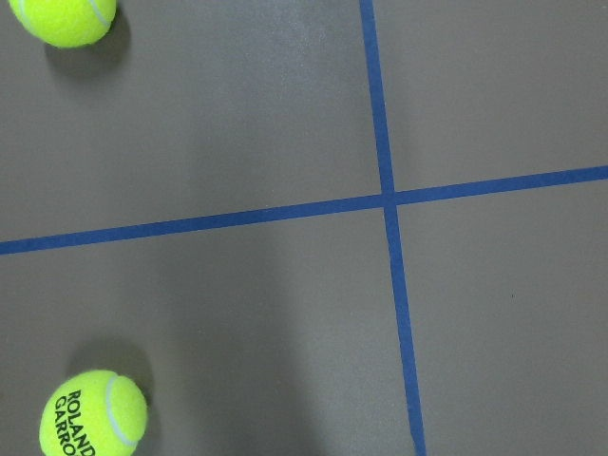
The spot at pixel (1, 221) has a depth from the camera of 34.7 centimeters.
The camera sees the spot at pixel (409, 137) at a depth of 33.5 centimeters.
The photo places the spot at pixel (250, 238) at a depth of 34.0 centimeters.
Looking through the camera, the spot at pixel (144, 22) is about 34.0 centimeters away.
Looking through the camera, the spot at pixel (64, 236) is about 34.6 centimeters away.
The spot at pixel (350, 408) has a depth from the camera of 33.9 centimeters.
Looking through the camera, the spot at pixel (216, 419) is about 34.3 centimeters away.
